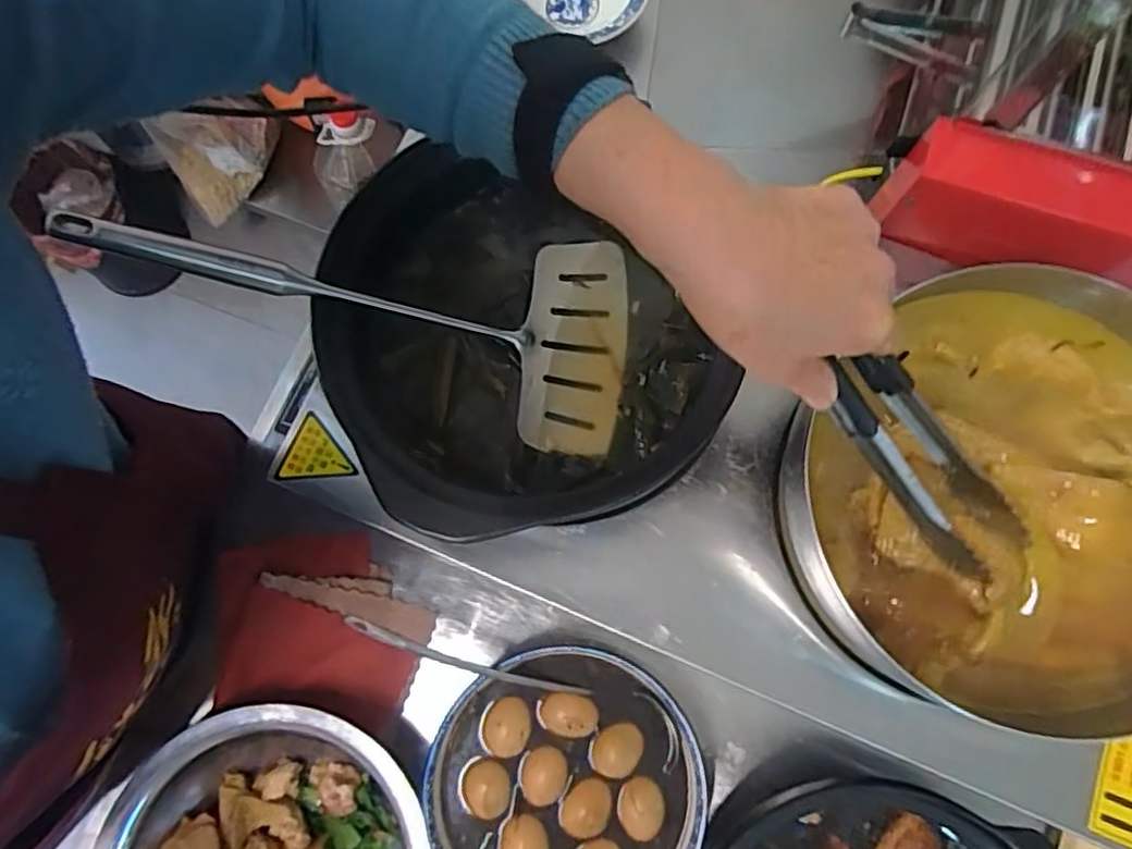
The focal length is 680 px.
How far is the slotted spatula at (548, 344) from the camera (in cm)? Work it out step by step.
Edge pixels: (45, 228), (624, 259)
True size ~ 39.0 cm
Size in pixels = sqrt((624 - 45)**2 + (259 - 228)**2) = 580 px
Depth = focal length * true size / size in pixels = 680 * 39.0 / 580 = 45.7 cm
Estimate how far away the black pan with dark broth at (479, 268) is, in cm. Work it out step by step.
Edge pixels: (362, 185), (665, 488)
True size ~ 31.1 cm
Size in pixels = sqrt((665 - 362)**2 + (488 - 185)**2) = 429 px
Depth = focal length * true size / size in pixels = 680 * 31.1 / 429 = 49.3 cm
